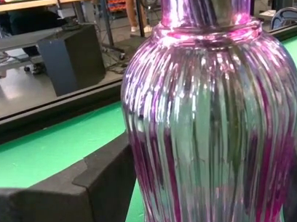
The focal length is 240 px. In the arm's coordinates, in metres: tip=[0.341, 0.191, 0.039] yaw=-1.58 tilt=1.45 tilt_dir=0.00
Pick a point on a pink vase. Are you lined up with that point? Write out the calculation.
Pink vase: at (212, 111)
Where the gripper would land, going straight down: (201, 219)
Error right in the picture ≈ 0.001 m
Error up in the picture ≈ -0.031 m (measured in the arm's xy plane; from this camera angle, the point appears above the landing spot)
Picture right, in the arm's axes = (cos(yaw), sin(yaw)) = (cos(-1.58), sin(-1.58)) = (-0.009, -1.000)
Picture up, in the arm's axes = (-sin(yaw), cos(yaw)) = (1.000, -0.009)
Move = error right × picture right + error up × picture up = 0.001 × (-0.009, -1.000) + (-0.031) × (1.000, -0.009) = (-0.031, -0.001) m
Target = tip + move = (0.341, 0.191) + (-0.031, -0.001) = (0.310, 0.190) m
Length of the move = √((-0.031)² + (-0.001)²) = 0.031 m
Lined up (within 0.02 m)? 0.031 ≥ 0.02, so no
